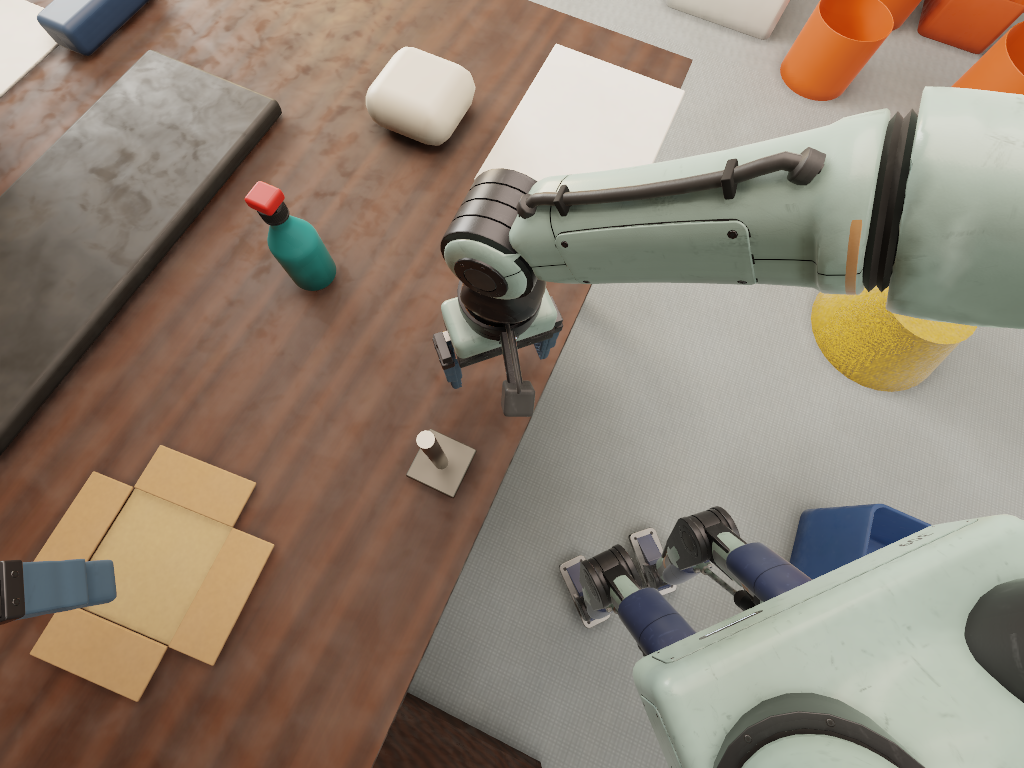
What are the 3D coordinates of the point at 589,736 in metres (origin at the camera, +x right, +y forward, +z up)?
(0.182, 1.077, -0.826)

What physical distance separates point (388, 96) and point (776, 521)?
132.7 cm

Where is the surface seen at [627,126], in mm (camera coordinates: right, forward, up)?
(172, 684, 383)

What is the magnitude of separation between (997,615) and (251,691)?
0.654 m

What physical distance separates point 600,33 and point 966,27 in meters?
2.108

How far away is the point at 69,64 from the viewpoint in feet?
2.248

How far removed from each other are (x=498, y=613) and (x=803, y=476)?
920mm

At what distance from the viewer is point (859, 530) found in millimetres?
1028

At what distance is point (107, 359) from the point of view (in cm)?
54.7

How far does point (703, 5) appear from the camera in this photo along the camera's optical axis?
1.810 meters

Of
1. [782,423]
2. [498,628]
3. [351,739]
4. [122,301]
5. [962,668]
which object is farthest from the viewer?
[782,423]

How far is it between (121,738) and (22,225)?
1.961 feet

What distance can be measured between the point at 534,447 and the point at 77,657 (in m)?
0.971

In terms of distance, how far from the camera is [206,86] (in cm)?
65.1

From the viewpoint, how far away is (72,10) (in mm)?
658

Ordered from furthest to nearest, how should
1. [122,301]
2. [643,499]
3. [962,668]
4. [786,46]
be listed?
[786,46] > [643,499] > [122,301] > [962,668]

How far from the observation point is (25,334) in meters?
0.526

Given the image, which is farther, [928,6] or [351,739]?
[928,6]

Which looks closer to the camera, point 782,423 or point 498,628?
point 498,628

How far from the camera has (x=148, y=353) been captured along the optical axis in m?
0.551

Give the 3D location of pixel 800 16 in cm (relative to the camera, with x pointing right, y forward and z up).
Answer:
(118.4, 188.6, 150.8)

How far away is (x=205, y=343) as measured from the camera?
21.99 inches

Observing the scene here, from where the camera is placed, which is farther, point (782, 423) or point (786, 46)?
point (786, 46)
